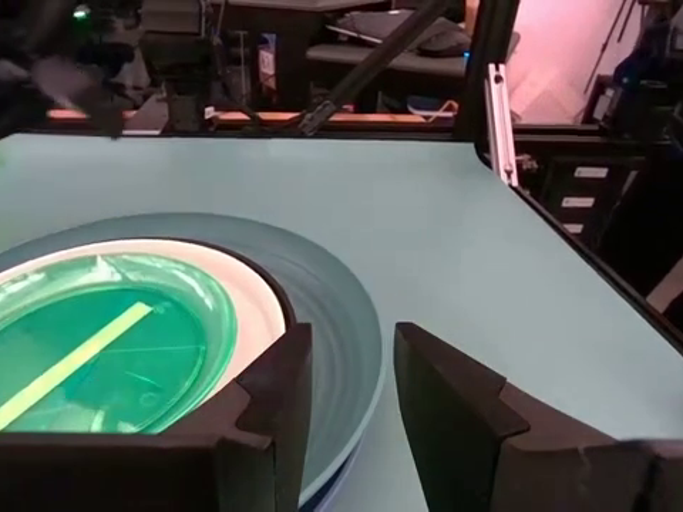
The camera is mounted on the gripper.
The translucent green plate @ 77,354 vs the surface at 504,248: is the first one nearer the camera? yep
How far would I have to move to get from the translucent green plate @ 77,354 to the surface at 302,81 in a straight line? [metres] 0.808 metres
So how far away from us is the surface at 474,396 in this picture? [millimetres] 71 millimetres
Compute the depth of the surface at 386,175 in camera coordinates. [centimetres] 52.1 centimetres
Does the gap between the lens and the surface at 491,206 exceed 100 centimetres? nope
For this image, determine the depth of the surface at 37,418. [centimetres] 19.7 centimetres
